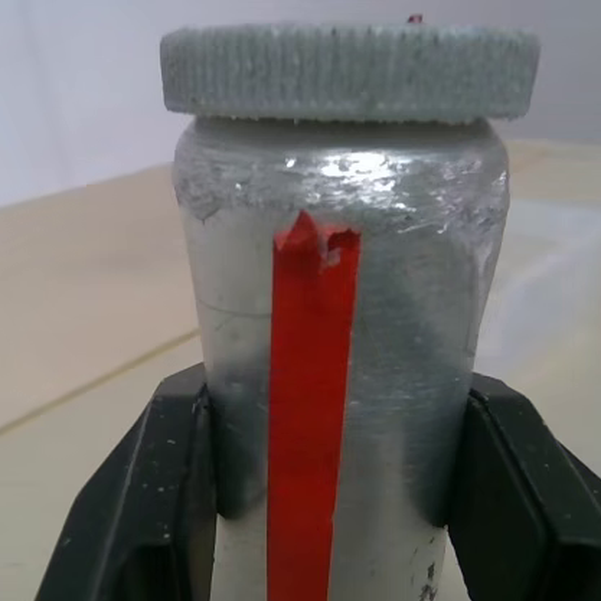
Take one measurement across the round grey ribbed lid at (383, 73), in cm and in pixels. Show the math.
True span ≈ 4.3 cm
Opposite edges: (161, 69), (534, 76)
Span in the image = √((534 − 161)² + (76 − 69)²) = 373 px
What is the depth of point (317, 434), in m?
0.069
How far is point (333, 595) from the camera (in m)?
0.082
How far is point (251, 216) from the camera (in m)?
0.065
